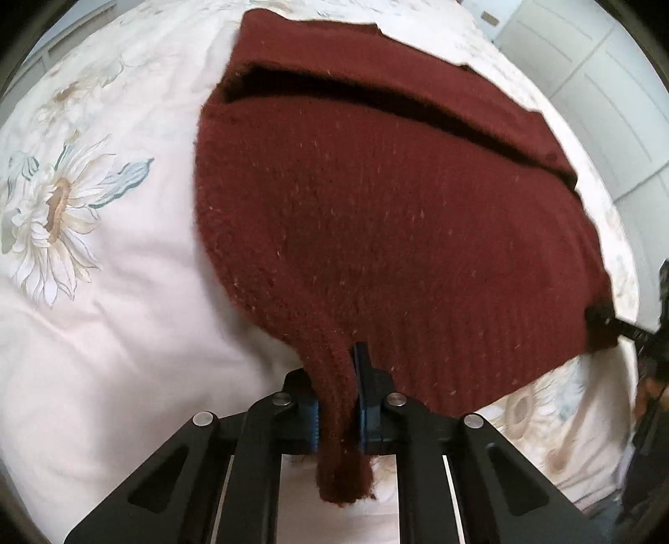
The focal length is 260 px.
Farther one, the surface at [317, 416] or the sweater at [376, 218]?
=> The sweater at [376, 218]
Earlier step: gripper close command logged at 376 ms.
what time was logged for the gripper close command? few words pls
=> 376 ms
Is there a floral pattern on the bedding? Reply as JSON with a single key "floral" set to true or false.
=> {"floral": true}
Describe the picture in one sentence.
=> A wrist or gripper camera looks down at a dark red knitted garment, partly folded, on pale floral bedding, with black gripper jaws pinching one end of it and another black gripper at its right side.
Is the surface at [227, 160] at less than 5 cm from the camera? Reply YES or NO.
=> NO
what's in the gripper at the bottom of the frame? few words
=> part of the dark red knit garment
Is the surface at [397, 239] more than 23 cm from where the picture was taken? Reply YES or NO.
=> NO
